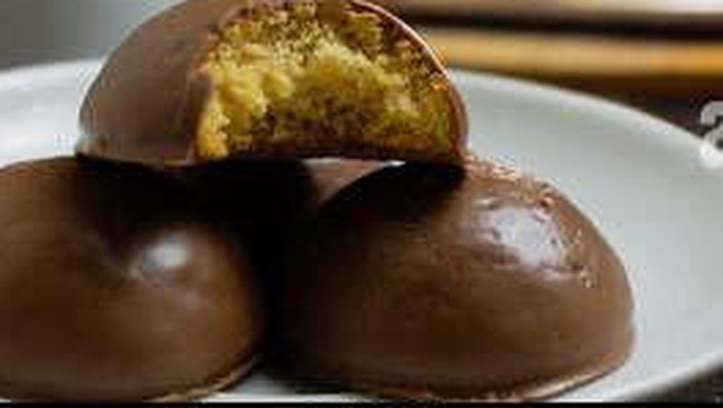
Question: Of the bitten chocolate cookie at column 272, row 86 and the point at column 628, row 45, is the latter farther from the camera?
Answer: yes

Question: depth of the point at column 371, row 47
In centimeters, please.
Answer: Close to 43.1 centimeters.

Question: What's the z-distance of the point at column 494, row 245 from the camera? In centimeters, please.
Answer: Depth: 42.6 centimeters.

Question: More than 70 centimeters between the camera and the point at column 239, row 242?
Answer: no

